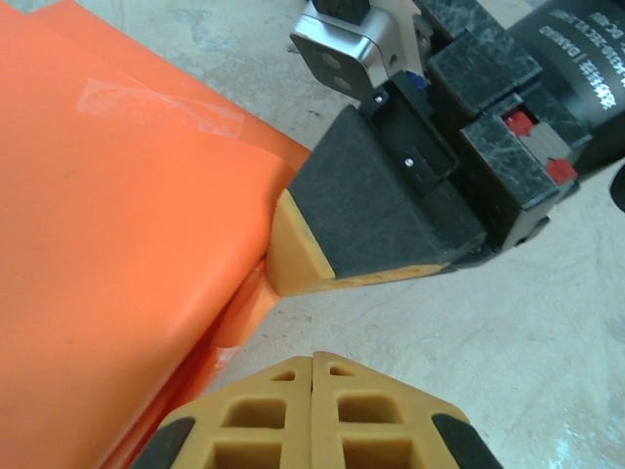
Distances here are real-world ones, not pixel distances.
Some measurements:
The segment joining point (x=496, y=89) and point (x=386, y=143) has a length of 0.044 metres.
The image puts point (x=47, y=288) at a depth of 0.116 metres.
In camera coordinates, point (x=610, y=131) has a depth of 0.103 metres.
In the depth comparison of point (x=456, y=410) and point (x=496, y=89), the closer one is point (x=456, y=410).
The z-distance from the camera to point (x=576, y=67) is 0.101 metres.
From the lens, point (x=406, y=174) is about 0.122 metres away.
